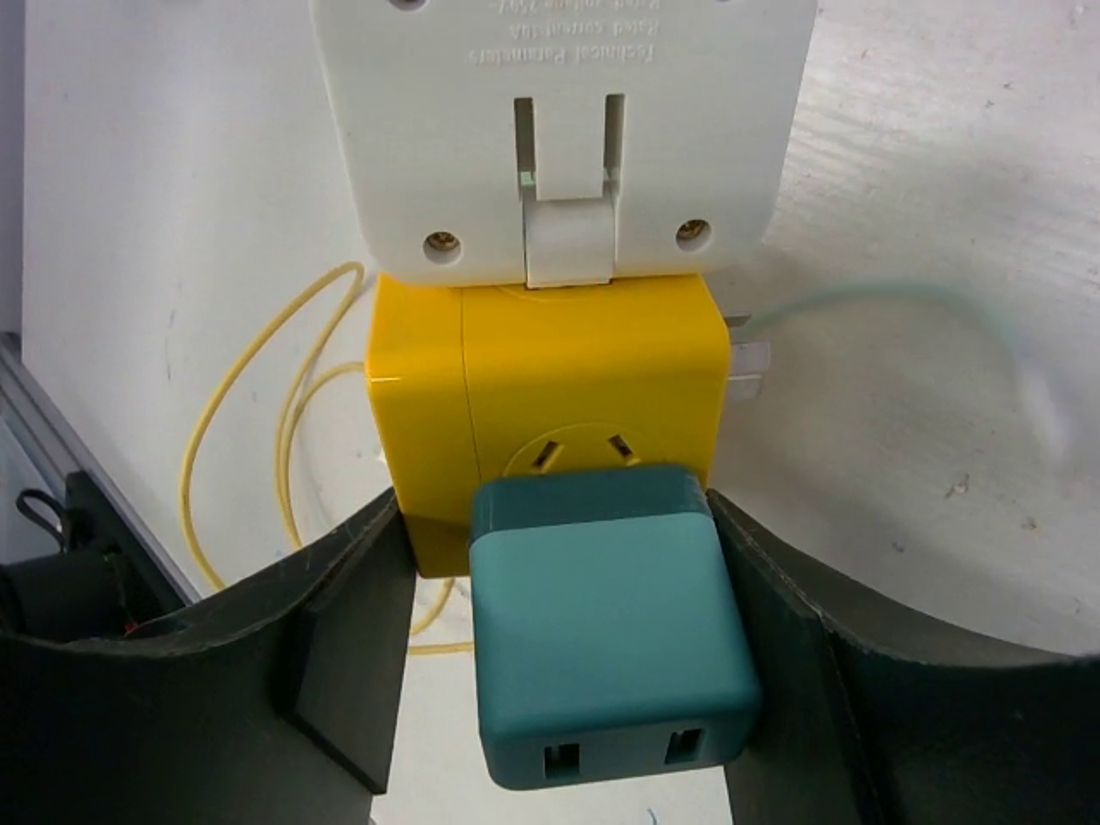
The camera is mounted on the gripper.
Question: teleop here, will the teal plug fit between the pads at 9 cm open? True or false?
Answer: True

Question: Where along the depth axis is the yellow cube socket, counting from the camera (centimeters)?
Answer: 10.6

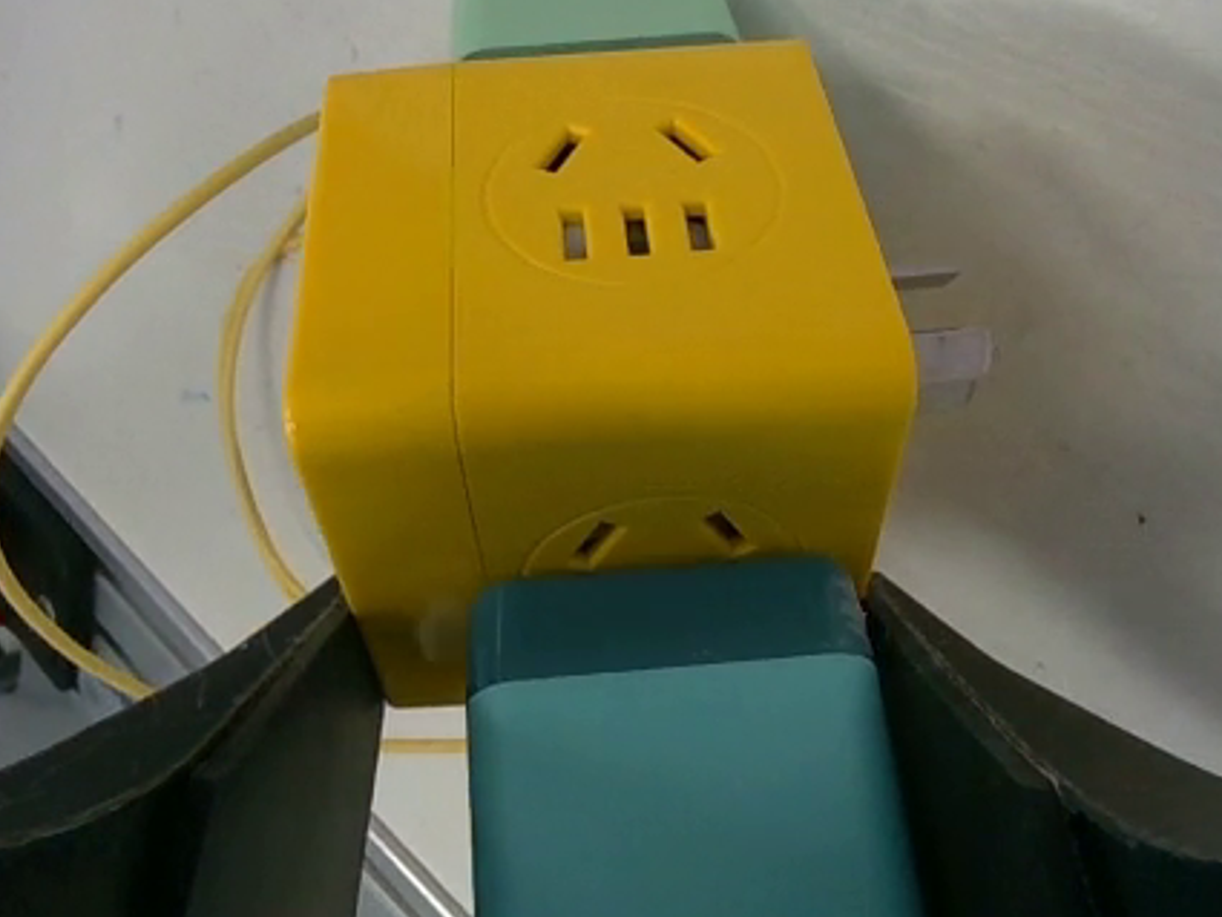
Question: teleop here, will the yellow cube socket fit between the pads at 9 cm open? True or false?
Answer: True

Question: Where along the depth axis is the yellow cube socket, counting from the camera (centimeters)?
Answer: 10.7

